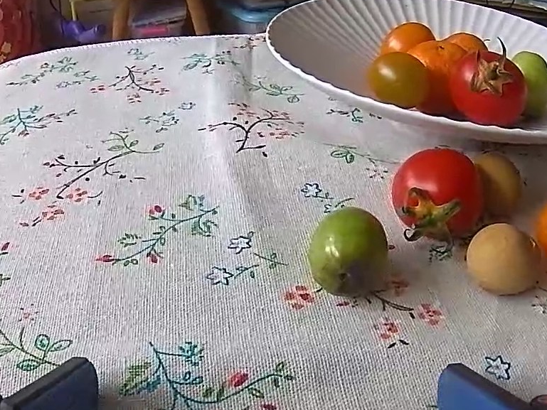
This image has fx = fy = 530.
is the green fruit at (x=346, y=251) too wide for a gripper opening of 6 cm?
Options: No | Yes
No
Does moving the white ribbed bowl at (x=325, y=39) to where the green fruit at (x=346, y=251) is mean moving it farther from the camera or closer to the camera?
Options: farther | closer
closer
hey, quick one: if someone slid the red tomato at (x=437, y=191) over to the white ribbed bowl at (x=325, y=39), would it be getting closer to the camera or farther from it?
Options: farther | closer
farther
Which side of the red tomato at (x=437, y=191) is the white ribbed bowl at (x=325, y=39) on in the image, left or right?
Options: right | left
left
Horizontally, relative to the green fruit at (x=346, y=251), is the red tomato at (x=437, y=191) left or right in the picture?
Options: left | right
right
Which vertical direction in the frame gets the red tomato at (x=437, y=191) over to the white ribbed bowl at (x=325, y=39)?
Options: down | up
up
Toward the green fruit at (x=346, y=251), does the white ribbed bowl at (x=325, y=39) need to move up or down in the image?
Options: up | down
down
